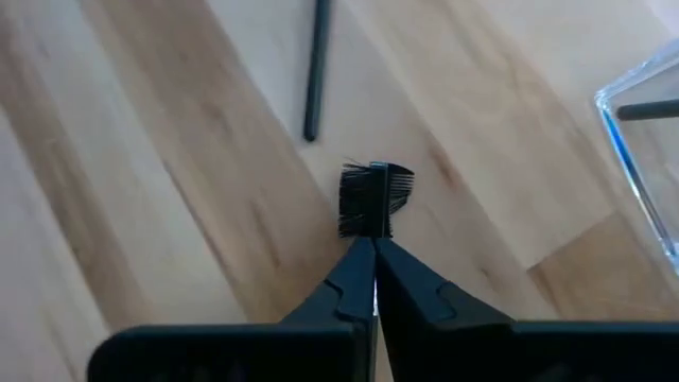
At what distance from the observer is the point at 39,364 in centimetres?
11.5

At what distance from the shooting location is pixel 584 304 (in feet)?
0.350

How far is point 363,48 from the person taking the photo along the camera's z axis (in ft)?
0.397

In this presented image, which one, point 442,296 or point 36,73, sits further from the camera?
point 36,73

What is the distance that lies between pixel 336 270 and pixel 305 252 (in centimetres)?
3.6

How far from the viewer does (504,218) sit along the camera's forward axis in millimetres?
111

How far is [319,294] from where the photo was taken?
68mm

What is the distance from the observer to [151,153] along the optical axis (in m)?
0.122

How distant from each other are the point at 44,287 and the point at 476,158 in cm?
15.5

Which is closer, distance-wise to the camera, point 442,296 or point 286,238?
point 442,296

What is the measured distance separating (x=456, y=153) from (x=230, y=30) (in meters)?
0.093

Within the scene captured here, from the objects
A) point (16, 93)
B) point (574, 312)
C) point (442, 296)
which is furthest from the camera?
point (16, 93)

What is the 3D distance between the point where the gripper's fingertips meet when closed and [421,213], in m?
0.019

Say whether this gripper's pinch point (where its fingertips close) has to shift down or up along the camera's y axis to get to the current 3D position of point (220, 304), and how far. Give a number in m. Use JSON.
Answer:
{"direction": "down", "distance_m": 0.019}

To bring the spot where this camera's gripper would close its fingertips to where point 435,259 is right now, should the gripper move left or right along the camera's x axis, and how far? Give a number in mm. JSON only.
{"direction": "right", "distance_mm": 19}

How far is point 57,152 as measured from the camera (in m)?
0.124

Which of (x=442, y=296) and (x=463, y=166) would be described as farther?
(x=463, y=166)

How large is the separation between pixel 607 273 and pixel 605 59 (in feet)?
0.233

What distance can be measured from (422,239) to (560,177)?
50 mm

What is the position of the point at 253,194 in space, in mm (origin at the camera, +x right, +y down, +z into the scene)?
(-31, 1, 118)

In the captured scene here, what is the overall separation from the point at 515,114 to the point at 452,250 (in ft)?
0.166

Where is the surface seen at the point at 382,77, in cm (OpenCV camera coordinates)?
(1.3, -4.0, 11.9)

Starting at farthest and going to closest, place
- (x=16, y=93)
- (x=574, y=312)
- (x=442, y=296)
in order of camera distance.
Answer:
(x=16, y=93) → (x=574, y=312) → (x=442, y=296)

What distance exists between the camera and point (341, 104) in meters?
0.119

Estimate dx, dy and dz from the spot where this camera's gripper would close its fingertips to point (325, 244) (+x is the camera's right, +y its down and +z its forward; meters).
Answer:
(-0.017, -0.001, 0.005)

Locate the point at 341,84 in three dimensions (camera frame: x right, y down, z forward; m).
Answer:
(-0.001, -0.038, 0.120)

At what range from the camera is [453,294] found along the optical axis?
0.069m
